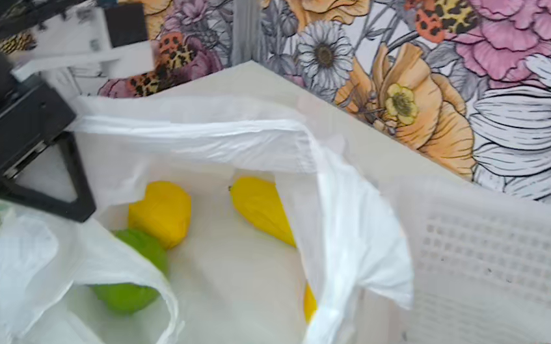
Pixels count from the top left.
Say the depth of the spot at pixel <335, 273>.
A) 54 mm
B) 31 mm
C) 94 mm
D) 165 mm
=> D) 165 mm
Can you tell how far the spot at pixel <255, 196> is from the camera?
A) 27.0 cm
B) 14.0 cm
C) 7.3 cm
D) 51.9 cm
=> D) 51.9 cm
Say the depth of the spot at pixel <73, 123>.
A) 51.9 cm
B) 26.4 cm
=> B) 26.4 cm
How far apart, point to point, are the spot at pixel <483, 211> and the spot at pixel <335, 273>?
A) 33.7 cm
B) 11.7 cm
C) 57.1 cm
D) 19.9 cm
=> A) 33.7 cm
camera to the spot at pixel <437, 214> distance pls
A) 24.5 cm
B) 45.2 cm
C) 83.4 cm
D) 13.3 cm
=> B) 45.2 cm
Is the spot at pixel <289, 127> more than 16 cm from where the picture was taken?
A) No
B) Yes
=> B) Yes
